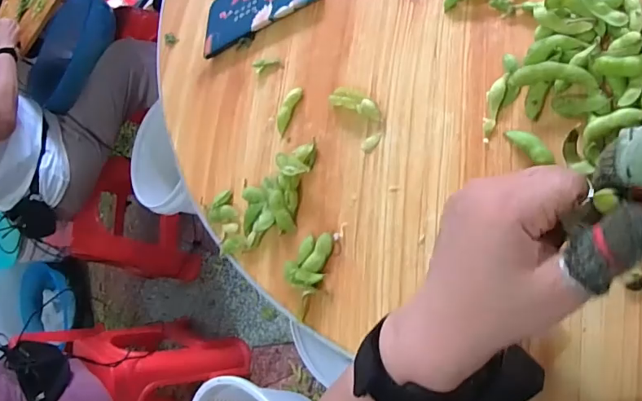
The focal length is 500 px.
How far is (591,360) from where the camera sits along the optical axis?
26.9cm

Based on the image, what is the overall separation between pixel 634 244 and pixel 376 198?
0.229m

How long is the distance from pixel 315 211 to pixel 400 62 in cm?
14.0

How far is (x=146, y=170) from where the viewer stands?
1.282 metres

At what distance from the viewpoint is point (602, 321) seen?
0.268m

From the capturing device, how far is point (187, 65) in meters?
0.588

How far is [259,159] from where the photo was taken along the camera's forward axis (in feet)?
1.548

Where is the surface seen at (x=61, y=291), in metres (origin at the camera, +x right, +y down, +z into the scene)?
(-1.208, 0.389, 2.011)

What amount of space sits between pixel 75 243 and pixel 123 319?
56.2cm

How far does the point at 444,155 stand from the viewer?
35.5 cm

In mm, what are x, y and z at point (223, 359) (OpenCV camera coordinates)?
(-308, 450, 1399)

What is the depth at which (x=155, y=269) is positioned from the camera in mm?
1675

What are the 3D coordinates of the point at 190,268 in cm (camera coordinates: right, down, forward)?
(-46.0, 22.5, 166.7)

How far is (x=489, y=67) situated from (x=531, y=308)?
206 mm

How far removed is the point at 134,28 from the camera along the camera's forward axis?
4.713 feet

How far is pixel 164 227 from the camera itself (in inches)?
62.03

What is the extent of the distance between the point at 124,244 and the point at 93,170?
29.9 centimetres
